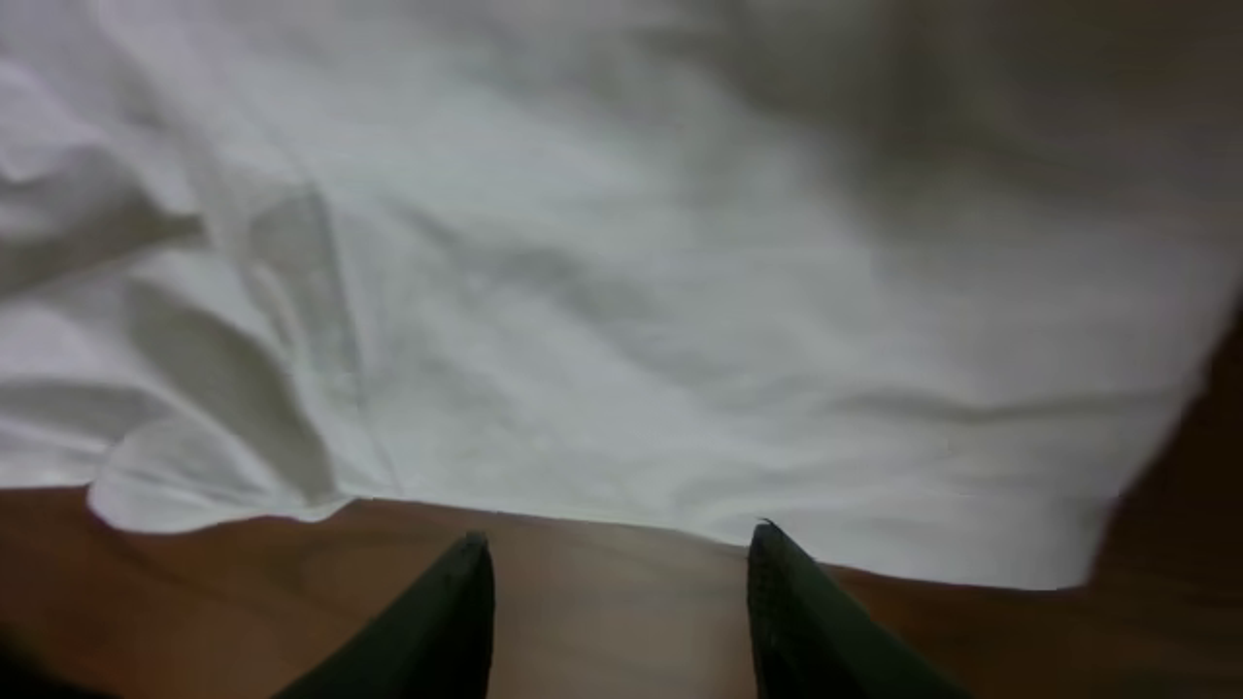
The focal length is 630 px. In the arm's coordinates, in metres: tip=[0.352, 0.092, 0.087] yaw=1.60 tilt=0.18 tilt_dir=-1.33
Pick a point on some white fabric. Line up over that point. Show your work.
White fabric: at (692, 265)
Where the gripper would land: (678, 314)
Gap right in the picture ~ 0.003 m
Gap up in the picture ~ 0.015 m
Picture right, in the arm's axes = (cos(yaw), sin(yaw)) = (cos(1.60), sin(1.60)) = (-0.029, 1.000)
Picture up, in the arm's axes = (-sin(yaw), cos(yaw)) = (-1.000, -0.029)
Move = gap right * picture right + gap up * picture up = 0.003 * (-0.029, 1.000) + 0.015 * (-1.000, -0.029) = (-0.015, 0.003) m
Goal = tip + move = (0.352, 0.092) + (-0.015, 0.003) = (0.337, 0.095) m
Distance to move = sqrt((-0.015)**2 + 0.003**2) = 0.015 m
Lined up to begin with (within 0.02 m)? 0.015 < 0.02, so yes
